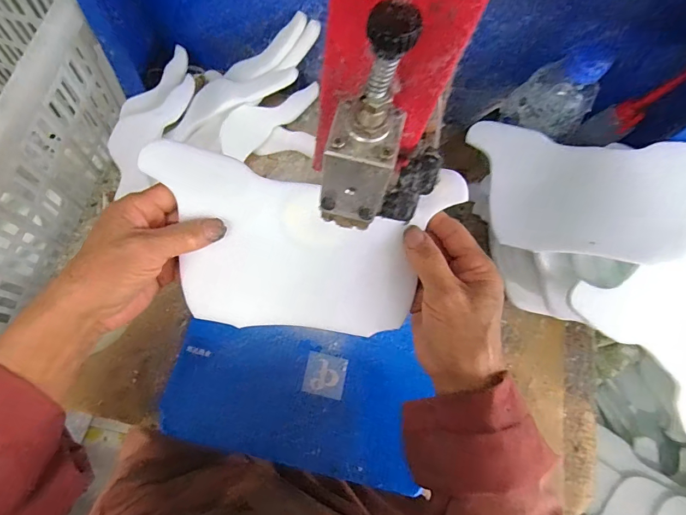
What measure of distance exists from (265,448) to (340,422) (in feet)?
0.28

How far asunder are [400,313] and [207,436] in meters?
0.27

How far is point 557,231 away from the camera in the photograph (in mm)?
428

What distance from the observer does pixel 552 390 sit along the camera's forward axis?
1.577ft

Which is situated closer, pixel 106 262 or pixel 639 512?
pixel 106 262

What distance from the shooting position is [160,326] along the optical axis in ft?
1.45

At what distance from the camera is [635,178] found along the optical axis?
42.4cm

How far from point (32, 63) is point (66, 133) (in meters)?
0.11

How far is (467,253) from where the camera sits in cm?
31.2

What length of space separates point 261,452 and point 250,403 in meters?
0.05

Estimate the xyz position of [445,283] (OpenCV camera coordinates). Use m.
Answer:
(0.072, 0.019, 0.288)

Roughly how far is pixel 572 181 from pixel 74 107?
1.996ft

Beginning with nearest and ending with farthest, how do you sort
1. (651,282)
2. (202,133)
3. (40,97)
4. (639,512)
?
(40,97), (202,133), (651,282), (639,512)

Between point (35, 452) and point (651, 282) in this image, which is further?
point (651, 282)

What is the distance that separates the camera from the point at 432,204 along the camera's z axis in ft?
1.05

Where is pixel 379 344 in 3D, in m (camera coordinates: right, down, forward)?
(0.040, 0.101, 0.461)

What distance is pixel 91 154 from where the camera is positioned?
0.54m

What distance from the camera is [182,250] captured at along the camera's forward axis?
272 mm

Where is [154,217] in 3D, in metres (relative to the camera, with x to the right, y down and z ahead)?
(-0.144, -0.030, 0.282)

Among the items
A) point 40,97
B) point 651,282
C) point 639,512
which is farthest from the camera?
point 639,512

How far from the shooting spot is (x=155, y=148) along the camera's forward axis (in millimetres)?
272

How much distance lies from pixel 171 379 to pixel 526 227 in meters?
0.43

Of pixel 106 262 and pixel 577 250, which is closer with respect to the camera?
pixel 106 262
